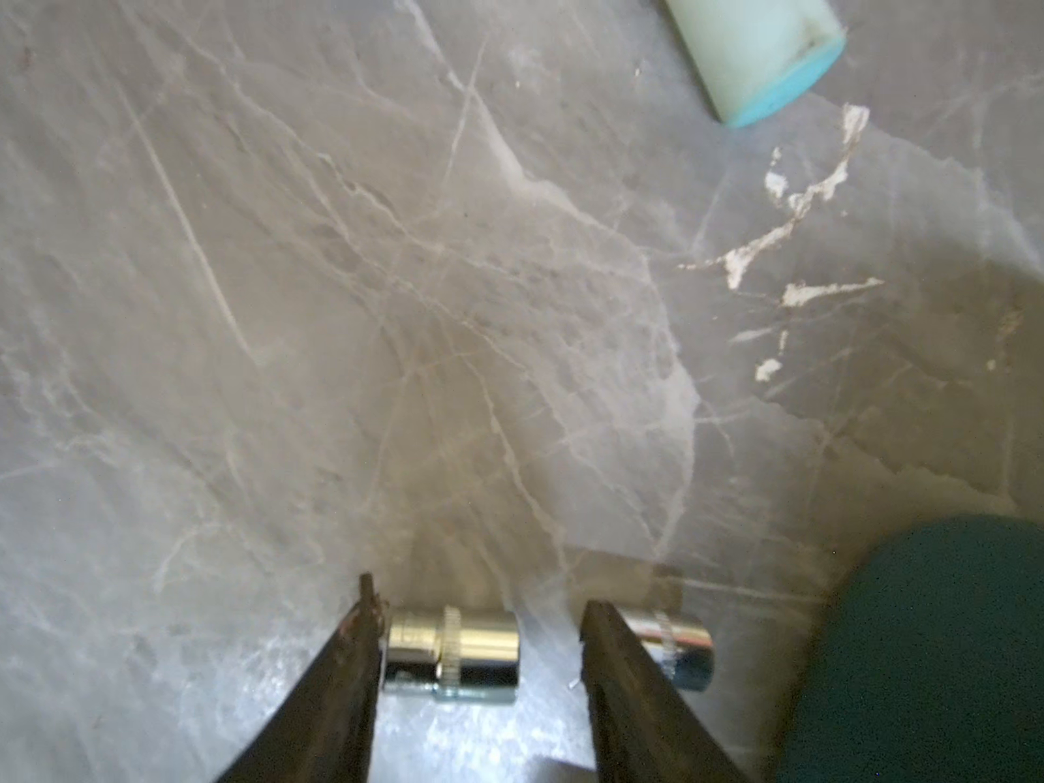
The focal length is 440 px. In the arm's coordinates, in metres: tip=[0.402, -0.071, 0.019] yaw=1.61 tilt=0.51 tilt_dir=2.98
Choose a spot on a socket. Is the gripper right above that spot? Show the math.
Socket: at (453, 653)
Going straight down, the gripper lands at: (472, 611)
Offset right in the image ≈ -0.005 m
Offset up in the image ≈ -0.007 m
Image right, in the arm's axes = (cos(yaw), sin(yaw)) = (cos(1.61), sin(1.61)) = (-0.039, 0.999)
Image up, in the arm's axes = (-sin(yaw), cos(yaw)) = (-0.999, -0.039)
Move = offset right × image right + offset up × image up = -0.005 × (-0.039, 0.999) + (-0.007) × (-0.999, -0.039) = (0.007, -0.005) m
Target = tip + move = (0.402, -0.071) + (0.007, -0.005) = (0.409, -0.076) m
Distance to move = √(0.007² + (-0.005)²) = 0.009 m
Lined up (within 0.02 m)? 0.009 < 0.02, so yes
